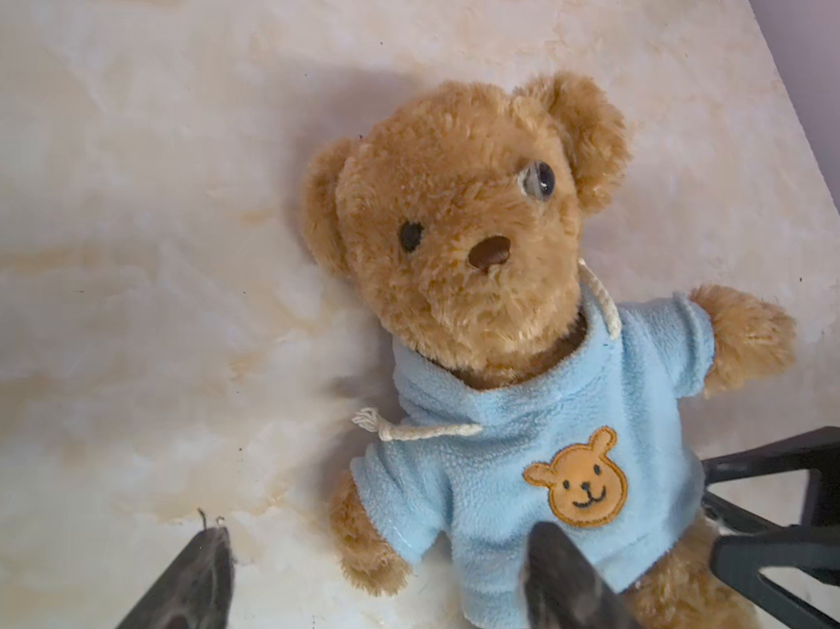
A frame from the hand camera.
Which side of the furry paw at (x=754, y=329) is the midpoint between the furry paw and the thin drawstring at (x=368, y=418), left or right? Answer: left
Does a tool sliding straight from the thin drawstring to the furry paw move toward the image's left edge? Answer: no
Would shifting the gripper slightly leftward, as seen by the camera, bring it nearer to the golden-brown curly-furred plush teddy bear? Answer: no
